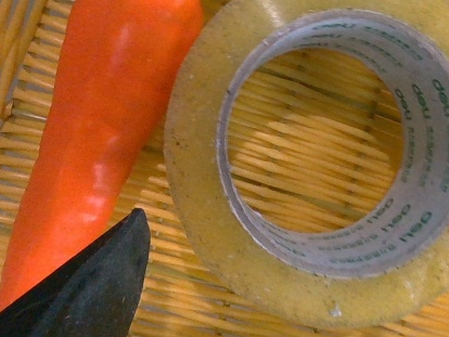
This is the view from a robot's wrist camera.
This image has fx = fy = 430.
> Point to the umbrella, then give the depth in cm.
not visible
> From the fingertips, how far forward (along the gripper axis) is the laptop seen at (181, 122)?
laptop not visible
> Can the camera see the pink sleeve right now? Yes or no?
no
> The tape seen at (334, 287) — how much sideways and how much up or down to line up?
0.7cm right / 3.2cm down
